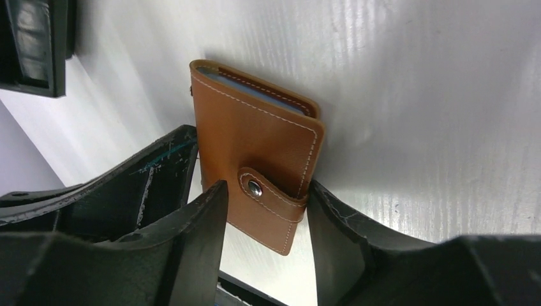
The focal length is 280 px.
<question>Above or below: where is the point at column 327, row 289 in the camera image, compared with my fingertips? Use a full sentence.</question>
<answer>In the camera image, the point at column 327, row 289 is below the fingertips.</answer>
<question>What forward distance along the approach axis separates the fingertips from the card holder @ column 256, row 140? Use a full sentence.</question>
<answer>The forward distance from the fingertips along the tool axis to the card holder @ column 256, row 140 is 0.9 cm.</answer>
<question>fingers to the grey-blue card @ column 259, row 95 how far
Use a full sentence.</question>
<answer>From the fingertips, the distance to the grey-blue card @ column 259, row 95 comes to 4.8 cm.</answer>
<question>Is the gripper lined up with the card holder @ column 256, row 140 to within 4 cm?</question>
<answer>Yes.</answer>
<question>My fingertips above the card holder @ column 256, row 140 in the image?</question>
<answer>No.</answer>
